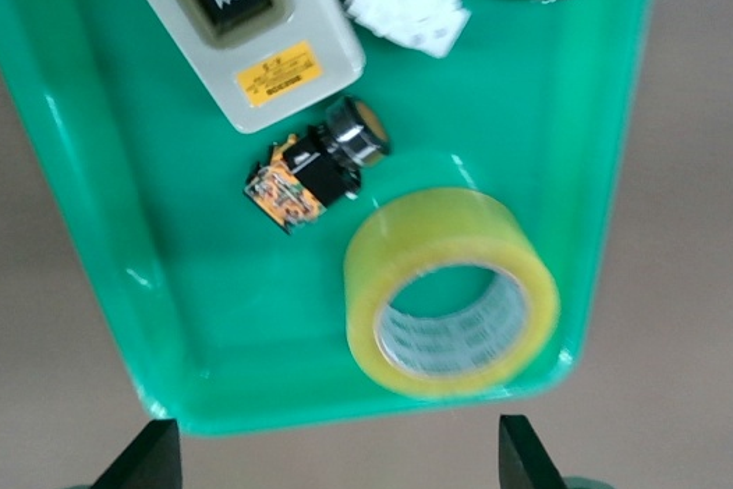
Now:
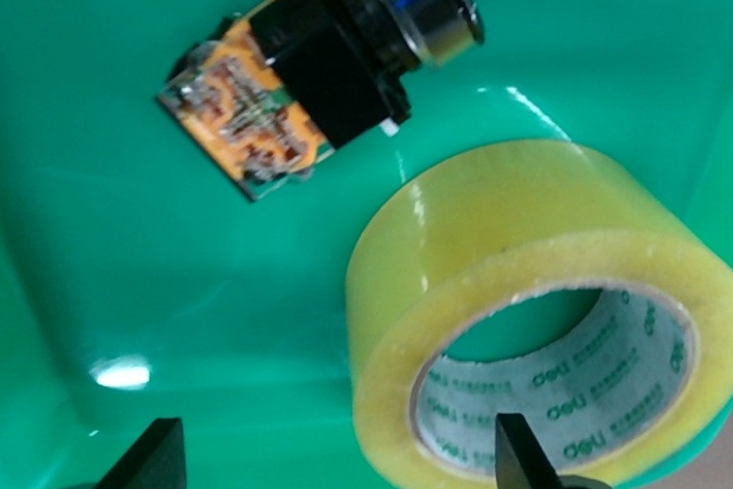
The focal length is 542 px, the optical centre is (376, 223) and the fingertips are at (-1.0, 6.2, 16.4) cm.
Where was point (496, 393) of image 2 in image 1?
[439, 334]
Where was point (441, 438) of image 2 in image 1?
[399, 355]
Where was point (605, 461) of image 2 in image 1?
[497, 368]
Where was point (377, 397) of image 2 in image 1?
[357, 327]
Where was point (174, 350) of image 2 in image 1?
[250, 319]
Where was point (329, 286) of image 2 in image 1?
[334, 274]
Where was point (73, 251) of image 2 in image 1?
[197, 267]
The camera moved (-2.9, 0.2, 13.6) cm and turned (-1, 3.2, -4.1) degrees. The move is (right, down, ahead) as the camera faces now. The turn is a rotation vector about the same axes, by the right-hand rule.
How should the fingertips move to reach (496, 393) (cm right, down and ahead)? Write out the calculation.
Match in image 1: (439, 334)
Lens distortion: small
Corrected for the turn = (439, 334) rotated by (1, -3.2, 4.1) degrees = (401, 327)
Parallax in x = 401 − 496 = -95 px
Pixels from centre = 401 − 376 = 25 px
Depth = (focal length × move right − pixels from centre × move ahead) ÷ parallax = (542 × (-2.9) − 25 × 13.6) ÷ (-95) = (-1571.8 − 340) ÷ (-95) = -1911.8 ÷ (-95) = 20.1 cm
Right of the camera = (x − centre x) × depth ÷ focal length = (496 − 376) × 20.1 ÷ 542 = 4.5 cm
Down from the camera = (y − centre y) × depth ÷ focal length = (393 − 223) × 20.1 ÷ 542 = 6.3 cm
From the fingertips = (right, down, depth) − fingertips = (4.5, 6.3, 20.1) − (-1.0, 6.2, 16.4) = (5.5, 0.1, 3.7) cm
Between the fingers? no
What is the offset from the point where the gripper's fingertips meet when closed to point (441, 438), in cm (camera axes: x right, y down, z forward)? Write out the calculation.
Match in image 1: (399, 355)
Lens distortion: small
Corrected for the turn = (399, 355) rotated by (1, -3.2, 4.1) degrees = (360, 345)
Parallax in y = 345 − 438 = -93 px
Pixels from centre = 345 − 223 = 122 px
Depth = (focal length × move down − pixels from centre × move ahead) ÷ parallax = (542 × 0.2 − 122 × 13.6) ÷ (-93) = (108.4 − 1659.2) ÷ (-93) = -1550.8 ÷ (-93) = 16.7 cm
Right of the camera = (x − centre x) × depth ÷ focal length = (441 − 376) × 16.7 ÷ 542 = 2.0 cm
Down from the camera = (y − centre y) × depth ÷ focal length = (438 − 223) × 16.7 ÷ 542 = 6.6 cm
From the fingertips = (right, down, depth) − fingertips = (2.0, 6.6, 16.7) − (-1.0, 6.2, 16.4) = (3.0, 0.4, 0.3) cm
Between the fingers? maybe
